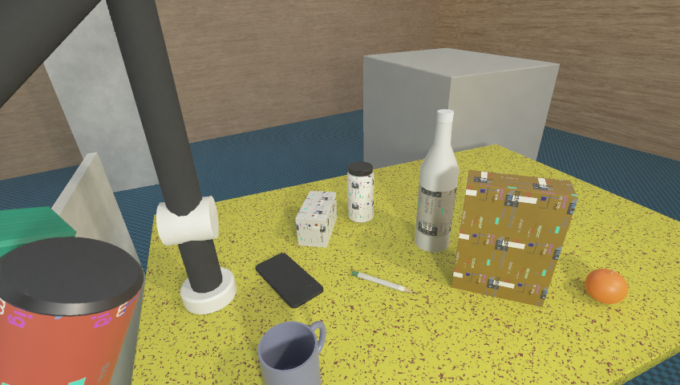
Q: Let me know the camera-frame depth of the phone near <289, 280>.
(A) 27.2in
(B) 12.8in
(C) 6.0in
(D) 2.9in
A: (A) 27.2in
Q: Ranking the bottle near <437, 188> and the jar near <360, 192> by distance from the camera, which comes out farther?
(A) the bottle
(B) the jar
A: (B) the jar
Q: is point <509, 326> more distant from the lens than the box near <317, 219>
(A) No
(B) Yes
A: (A) No
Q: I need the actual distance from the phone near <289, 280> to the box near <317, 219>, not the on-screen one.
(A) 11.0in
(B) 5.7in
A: (B) 5.7in
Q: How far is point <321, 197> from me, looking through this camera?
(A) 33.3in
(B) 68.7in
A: (A) 33.3in
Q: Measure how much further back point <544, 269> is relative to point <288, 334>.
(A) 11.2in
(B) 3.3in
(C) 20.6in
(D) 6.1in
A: (B) 3.3in
